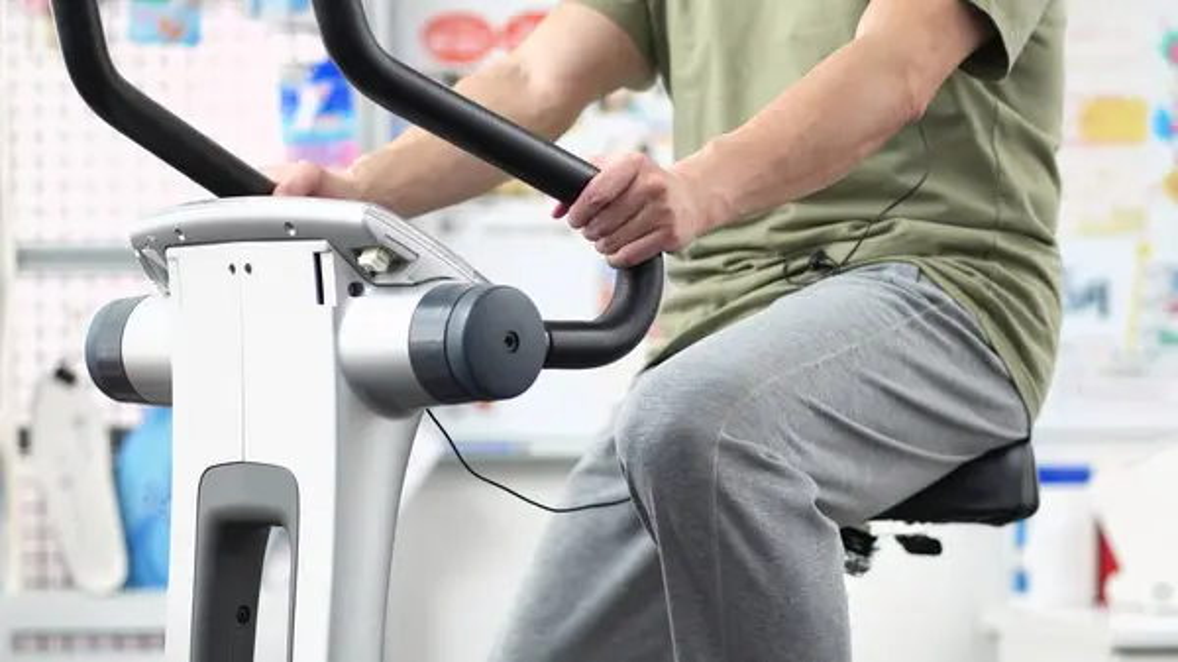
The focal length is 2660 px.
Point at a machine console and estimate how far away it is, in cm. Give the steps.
Pixel: (301, 228)
Endpoints: (144, 224), (485, 279)
Apparent size = sqrt((485 - 144)**2 + (279 - 224)**2) = 345 px
Real size ~ 34.0 cm
Depth = focal length * real size / apparent size = 2660 * 34.0 / 345 = 262.1 cm
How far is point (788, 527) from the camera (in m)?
2.81
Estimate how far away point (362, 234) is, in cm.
257.3
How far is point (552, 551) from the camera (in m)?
3.29
